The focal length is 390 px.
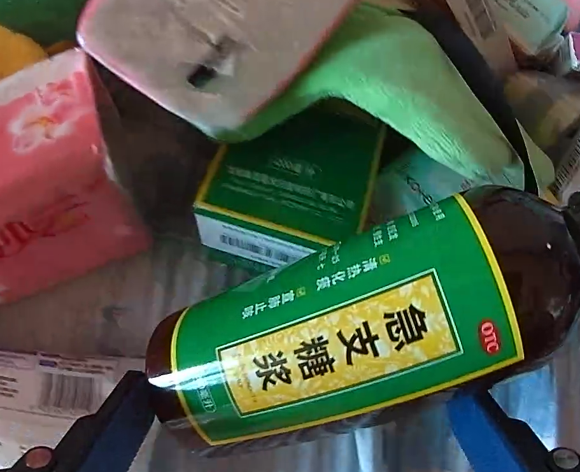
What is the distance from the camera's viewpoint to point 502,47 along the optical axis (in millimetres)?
143

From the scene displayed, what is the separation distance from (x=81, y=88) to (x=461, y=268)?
0.328 ft

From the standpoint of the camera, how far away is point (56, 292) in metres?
0.149

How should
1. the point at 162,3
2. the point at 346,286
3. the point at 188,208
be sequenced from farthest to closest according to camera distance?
1. the point at 188,208
2. the point at 346,286
3. the point at 162,3

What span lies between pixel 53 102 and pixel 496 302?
0.379 ft

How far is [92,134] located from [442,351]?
0.095 meters

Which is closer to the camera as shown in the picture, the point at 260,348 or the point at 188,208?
the point at 260,348

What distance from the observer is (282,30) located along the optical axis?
0.082m

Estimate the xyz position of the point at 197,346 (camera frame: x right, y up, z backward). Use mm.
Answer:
(-25, -29, -101)

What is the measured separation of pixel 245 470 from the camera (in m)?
0.132

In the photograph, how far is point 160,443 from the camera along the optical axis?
5.22 inches

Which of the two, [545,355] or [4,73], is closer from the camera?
[545,355]

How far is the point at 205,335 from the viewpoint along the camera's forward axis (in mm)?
101

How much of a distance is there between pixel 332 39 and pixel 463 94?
4.1cm

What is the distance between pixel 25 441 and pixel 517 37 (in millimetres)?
267

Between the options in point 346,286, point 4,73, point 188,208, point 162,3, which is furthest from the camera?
point 188,208

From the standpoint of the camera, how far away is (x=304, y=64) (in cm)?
9.1

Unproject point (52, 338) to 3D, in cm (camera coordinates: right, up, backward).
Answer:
(-10.2, -4.2, -14.1)

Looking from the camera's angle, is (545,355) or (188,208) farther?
(188,208)

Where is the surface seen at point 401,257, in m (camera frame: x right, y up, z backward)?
(0.025, -0.005, -0.087)

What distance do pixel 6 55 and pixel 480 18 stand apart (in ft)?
0.618

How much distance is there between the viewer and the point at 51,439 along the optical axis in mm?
105

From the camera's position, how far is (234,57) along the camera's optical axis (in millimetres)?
80
